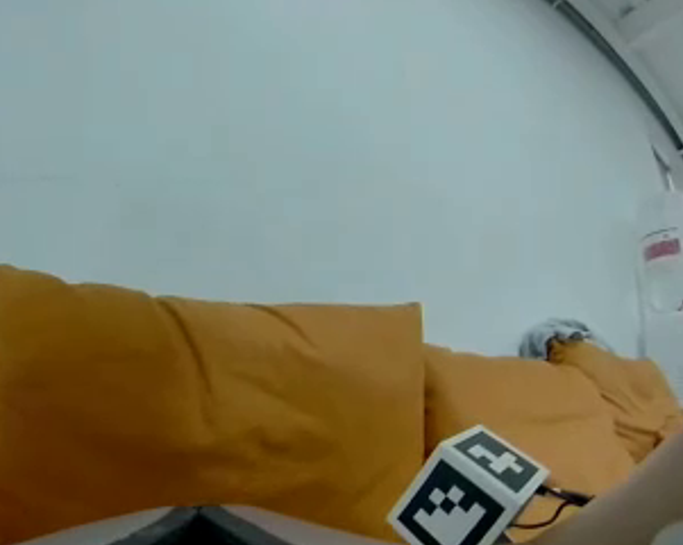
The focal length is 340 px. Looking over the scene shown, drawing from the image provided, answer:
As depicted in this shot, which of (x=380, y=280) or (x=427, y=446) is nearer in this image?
(x=427, y=446)

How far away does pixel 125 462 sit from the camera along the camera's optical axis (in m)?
0.213

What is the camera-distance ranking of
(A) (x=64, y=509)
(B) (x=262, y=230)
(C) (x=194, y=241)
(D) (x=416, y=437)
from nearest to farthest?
(A) (x=64, y=509) < (D) (x=416, y=437) < (C) (x=194, y=241) < (B) (x=262, y=230)

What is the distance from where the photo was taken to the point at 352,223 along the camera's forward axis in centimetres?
65.8

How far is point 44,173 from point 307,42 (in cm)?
60.8

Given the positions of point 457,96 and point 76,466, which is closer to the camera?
point 76,466

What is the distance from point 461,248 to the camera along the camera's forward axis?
31.36 inches

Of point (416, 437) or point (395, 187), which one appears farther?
point (395, 187)

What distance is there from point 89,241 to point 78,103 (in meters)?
0.260

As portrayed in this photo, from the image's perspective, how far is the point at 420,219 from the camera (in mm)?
750

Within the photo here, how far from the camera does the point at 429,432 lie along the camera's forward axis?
0.389 metres

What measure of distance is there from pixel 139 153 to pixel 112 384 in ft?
1.346

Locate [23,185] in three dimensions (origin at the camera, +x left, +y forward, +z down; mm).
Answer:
(459, 375, -165)

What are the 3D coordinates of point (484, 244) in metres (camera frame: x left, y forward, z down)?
(-0.327, 0.841, -0.069)

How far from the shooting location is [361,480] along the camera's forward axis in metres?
0.313

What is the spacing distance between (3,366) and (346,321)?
35.2 centimetres

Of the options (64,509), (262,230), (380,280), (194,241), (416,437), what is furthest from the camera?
(380,280)

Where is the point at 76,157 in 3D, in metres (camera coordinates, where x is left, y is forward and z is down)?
(0.392, 0.429, -0.206)

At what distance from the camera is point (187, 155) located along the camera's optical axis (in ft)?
1.724

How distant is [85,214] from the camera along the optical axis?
16.48 inches

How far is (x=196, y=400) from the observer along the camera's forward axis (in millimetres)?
258

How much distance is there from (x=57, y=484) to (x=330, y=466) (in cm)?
25.3

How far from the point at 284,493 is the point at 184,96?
62.9cm
